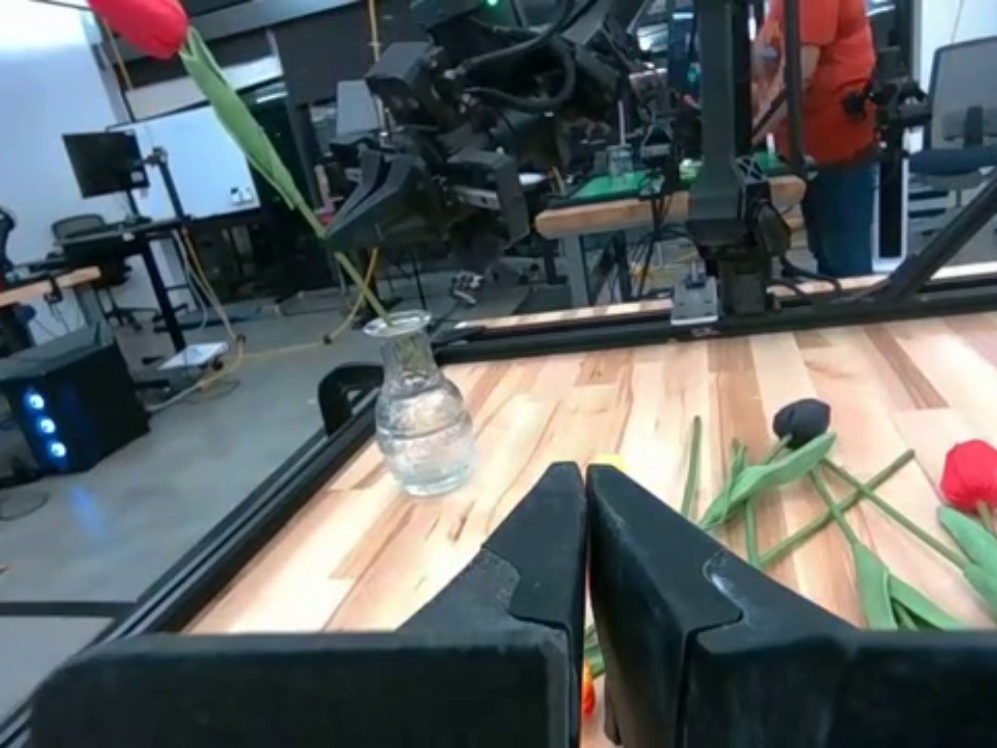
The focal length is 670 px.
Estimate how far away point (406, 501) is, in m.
0.513
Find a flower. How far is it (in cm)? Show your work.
Position in the image: (977, 474)
Edge pixels: (977, 441), (977, 510)
Span in the image = 510 - 441 = 69 px
Real span ~ 4.0 cm
Depth = focal length * real span / span in the image = 670 * 4.0 / 69 = 38.8 cm
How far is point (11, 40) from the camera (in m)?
4.344
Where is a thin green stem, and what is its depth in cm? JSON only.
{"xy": [950, 553], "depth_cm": 34.6}
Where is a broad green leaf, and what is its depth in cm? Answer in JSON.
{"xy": [931, 616], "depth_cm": 29.1}
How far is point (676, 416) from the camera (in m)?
0.571
